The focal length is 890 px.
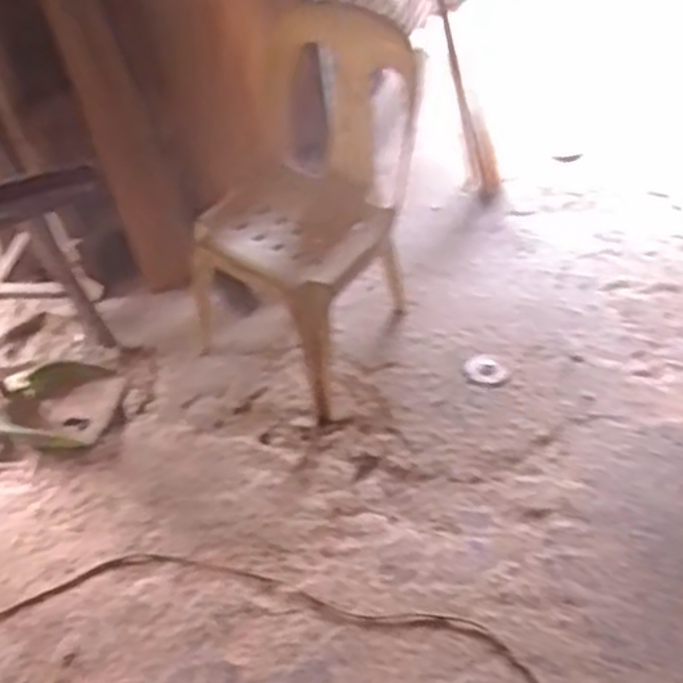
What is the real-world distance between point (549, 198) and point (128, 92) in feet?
3.883

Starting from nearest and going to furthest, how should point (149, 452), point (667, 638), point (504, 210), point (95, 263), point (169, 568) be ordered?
point (667, 638)
point (169, 568)
point (149, 452)
point (95, 263)
point (504, 210)

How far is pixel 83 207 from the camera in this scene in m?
2.081

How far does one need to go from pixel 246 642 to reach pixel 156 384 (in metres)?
0.691

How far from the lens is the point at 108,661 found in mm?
1574

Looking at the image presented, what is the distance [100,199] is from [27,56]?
1.202 feet

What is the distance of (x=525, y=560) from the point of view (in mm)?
1633

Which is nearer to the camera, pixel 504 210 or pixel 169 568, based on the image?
pixel 169 568

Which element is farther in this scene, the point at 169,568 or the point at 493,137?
the point at 493,137

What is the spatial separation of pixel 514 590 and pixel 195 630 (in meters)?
0.569

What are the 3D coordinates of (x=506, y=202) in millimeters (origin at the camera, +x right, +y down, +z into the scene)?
(464, -390, 2496)

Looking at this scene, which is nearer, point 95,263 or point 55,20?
point 55,20

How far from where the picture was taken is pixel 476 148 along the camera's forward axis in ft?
8.279

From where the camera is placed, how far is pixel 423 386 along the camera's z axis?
2013 millimetres

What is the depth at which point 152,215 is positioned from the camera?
2.565 m

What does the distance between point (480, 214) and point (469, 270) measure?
0.240m

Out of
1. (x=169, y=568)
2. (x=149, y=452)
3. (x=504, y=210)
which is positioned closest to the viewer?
(x=169, y=568)

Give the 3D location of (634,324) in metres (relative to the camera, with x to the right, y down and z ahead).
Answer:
(0.693, -0.040, 2.123)

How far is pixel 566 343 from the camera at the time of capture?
2093 mm

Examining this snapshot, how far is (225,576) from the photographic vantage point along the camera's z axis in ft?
5.567

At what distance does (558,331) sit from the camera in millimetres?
2120

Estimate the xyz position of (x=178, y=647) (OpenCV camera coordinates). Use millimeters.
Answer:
(-287, 538, 1578)

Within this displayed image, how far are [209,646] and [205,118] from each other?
4.778 ft
